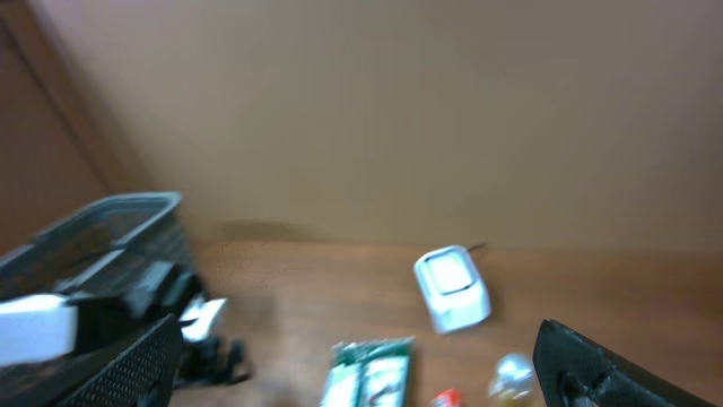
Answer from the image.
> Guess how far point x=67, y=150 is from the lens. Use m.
0.889 m
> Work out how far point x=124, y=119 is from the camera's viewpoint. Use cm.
97.1 cm
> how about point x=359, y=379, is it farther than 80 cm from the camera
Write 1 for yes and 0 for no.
0
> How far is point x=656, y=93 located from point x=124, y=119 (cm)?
115.3 cm
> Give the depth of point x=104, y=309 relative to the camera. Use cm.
39.1 cm
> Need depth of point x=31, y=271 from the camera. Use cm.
70.4 cm
